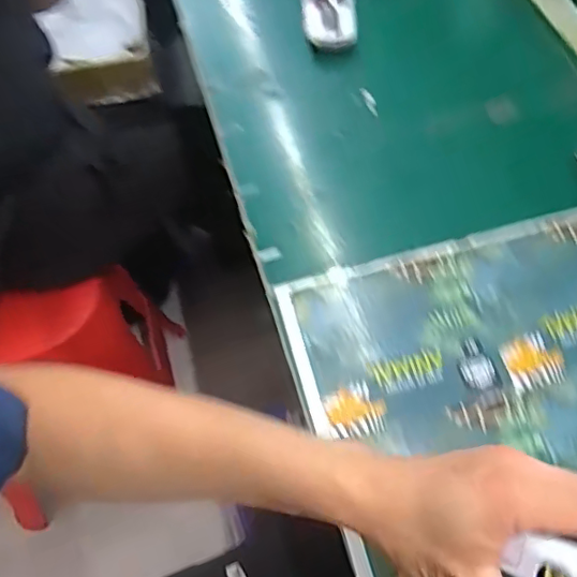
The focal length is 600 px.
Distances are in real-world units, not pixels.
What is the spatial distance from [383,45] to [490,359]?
0.399 meters

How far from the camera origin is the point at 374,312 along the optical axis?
1.613ft

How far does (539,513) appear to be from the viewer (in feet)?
0.901

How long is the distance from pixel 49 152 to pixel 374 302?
1.710 ft

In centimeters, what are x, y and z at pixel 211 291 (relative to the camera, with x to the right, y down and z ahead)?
(-16.9, 1.4, 142.0)

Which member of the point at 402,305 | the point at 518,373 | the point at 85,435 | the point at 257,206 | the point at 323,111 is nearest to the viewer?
the point at 85,435

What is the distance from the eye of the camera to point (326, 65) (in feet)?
2.329

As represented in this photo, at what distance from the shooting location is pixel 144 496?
370mm

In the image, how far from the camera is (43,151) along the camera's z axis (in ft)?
2.704

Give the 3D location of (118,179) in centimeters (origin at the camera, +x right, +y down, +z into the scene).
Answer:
(-21.9, -13.8, 84.3)

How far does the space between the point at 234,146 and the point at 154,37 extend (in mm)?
657

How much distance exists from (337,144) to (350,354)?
10.11 inches

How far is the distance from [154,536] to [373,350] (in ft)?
3.048

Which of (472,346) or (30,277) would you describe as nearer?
(472,346)

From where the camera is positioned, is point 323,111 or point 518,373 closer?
point 518,373

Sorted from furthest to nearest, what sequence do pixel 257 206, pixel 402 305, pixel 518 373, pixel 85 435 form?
1. pixel 257 206
2. pixel 402 305
3. pixel 518 373
4. pixel 85 435

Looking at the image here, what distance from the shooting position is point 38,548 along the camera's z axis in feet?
3.803

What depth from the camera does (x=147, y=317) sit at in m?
1.338

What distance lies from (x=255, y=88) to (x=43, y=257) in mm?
386

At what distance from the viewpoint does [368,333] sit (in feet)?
1.578

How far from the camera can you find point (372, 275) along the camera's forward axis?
0.517 m

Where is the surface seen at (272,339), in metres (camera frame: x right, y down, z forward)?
(-0.030, 0.126, 1.415)

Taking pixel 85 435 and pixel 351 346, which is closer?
pixel 85 435
